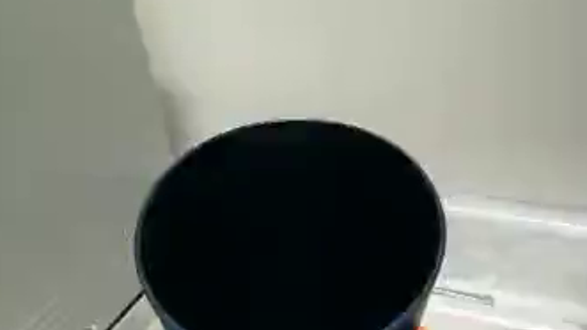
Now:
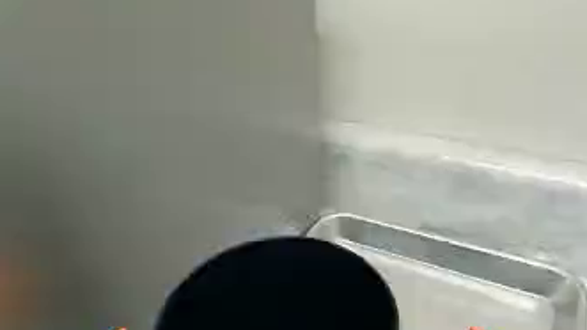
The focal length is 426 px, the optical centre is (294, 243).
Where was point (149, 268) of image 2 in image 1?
[13, 290]
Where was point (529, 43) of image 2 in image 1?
[321, 97]
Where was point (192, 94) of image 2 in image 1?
[37, 158]
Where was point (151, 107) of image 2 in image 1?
out of view
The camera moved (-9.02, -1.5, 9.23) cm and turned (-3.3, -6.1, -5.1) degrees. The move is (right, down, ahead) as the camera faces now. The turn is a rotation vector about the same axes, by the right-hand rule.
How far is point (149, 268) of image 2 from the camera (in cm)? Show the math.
Same point in image 1: (13, 290)
Lens distortion: small
With the camera's turn undone = (13, 290) rotated by (3.3, 6.1, 5.1) degrees = (73, 242)
Disparity in x = 73 − 149 = -76 px
Pixels from centre = 73 − 294 = -221 px
Depth = (focal length × move right − pixels from centre × move ahead) / disparity = (426 × (-9.02) − (-221) × 9.23) / (-76) = (-3842.52 − (-2039.83)) / (-76) = -1802.69 / (-76) = 23.7 cm
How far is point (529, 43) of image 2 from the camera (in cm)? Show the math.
Same point in image 1: (321, 97)
Lens distortion: small
With the camera's turn undone = (321, 97) rotated by (3.3, 6.1, 5.1) degrees = (383, 72)
Disparity in x = 383 − 529 = -146 px
Pixels from centre = 383 − 294 = 89 px
Depth = (focal length × move right − pixels from centre × move ahead) / disparity = (426 × (-9.02) − 89 × 9.23) / (-146) = (-3842.52 − 821.47) / (-146) = -4663.99 / (-146) = 31.9 cm
